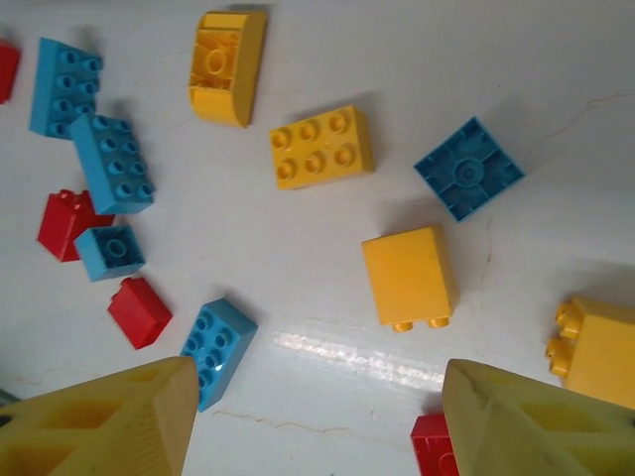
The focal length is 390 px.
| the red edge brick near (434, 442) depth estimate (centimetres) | 17.6 |
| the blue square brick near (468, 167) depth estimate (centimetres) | 16.9 |
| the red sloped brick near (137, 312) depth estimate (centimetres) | 26.3 |
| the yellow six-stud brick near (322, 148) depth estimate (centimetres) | 19.1 |
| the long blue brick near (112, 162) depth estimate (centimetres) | 24.4 |
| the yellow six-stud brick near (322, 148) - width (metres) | 0.033 |
